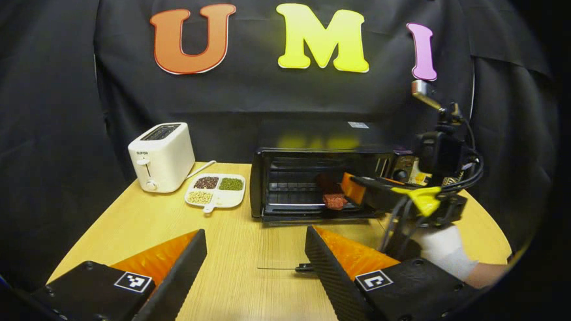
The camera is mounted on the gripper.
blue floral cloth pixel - Can't see any blue floral cloth
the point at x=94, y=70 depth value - 446 millimetres
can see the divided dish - True
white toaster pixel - x=160, y=156
